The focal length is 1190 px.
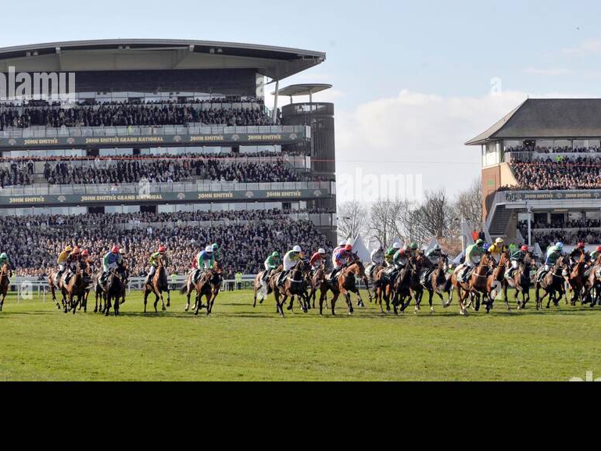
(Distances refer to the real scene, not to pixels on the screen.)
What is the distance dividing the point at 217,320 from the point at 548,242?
35476 millimetres

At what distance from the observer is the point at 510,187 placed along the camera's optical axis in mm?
56706

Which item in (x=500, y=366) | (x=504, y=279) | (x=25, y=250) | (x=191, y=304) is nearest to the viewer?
(x=500, y=366)

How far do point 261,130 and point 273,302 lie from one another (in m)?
30.4

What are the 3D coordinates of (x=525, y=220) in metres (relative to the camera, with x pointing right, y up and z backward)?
(11.30, 0.24, -59.32)

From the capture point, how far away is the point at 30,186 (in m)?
59.9

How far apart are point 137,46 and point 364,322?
41.6m

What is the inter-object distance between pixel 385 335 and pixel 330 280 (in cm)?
679

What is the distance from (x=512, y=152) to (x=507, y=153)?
266mm

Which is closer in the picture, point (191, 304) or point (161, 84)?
point (191, 304)

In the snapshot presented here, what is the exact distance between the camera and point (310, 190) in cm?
6016

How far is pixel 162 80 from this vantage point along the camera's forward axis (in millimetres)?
66084

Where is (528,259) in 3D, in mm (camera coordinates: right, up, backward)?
(5269, -778, -27288)

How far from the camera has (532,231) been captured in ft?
192

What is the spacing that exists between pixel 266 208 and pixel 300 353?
44.3m

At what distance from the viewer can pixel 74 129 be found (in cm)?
6190

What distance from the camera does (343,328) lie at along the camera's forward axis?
2148 cm

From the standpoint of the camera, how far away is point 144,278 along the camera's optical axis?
46.4 metres

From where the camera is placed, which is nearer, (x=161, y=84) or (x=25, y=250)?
(x=25, y=250)

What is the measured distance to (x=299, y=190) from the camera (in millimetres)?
59979
